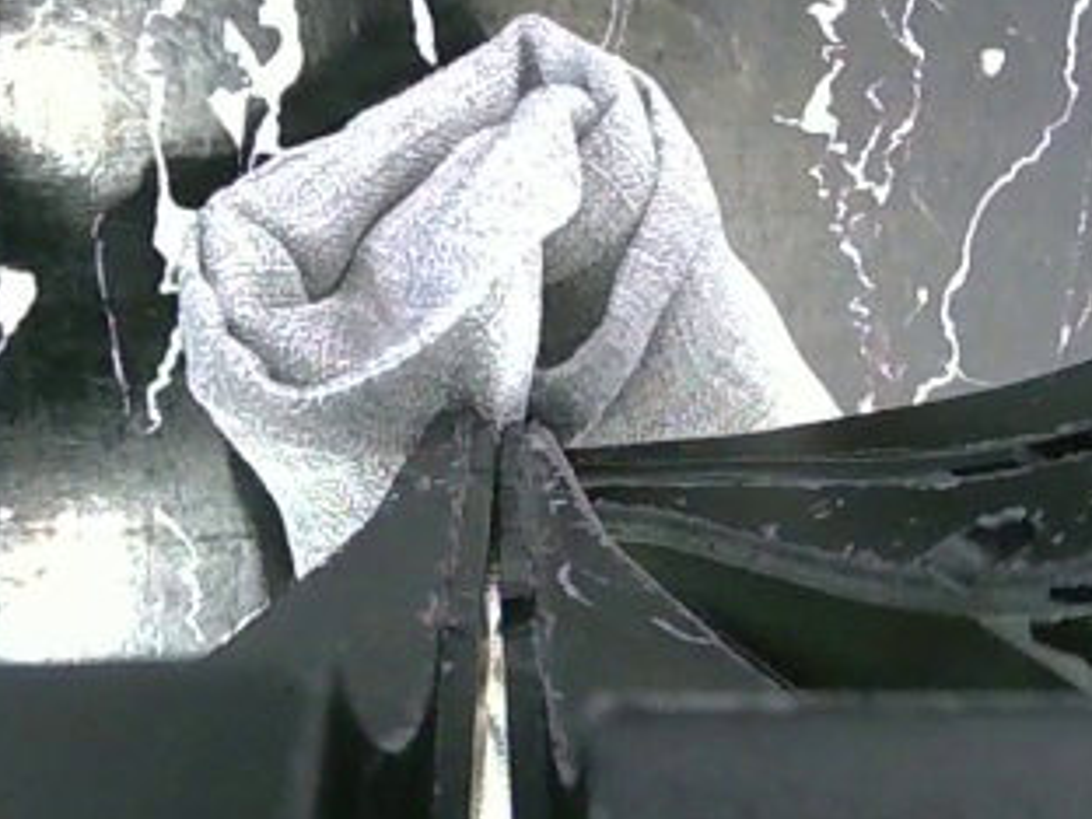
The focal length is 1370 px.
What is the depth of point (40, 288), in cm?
15.6
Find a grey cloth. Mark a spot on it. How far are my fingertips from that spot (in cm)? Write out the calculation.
Where the fingertips would meet: pixel (505, 456), depth ≈ 14.9 cm
Grey cloth: pixel (498, 246), depth ≈ 14.5 cm
Forward = object depth − fingertip depth = 14.5 − 14.9 = -0.4 cm
Right of the fingertips ≈ -0.1 cm
Down from the fingertips ≈ -2.3 cm
Straight-line distance = √(forward² + right² + down²) = √((-0.4)² + (-0.1)² + (-2.3)²) = 2.3 cm
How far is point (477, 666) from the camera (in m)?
0.082
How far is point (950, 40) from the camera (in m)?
0.216
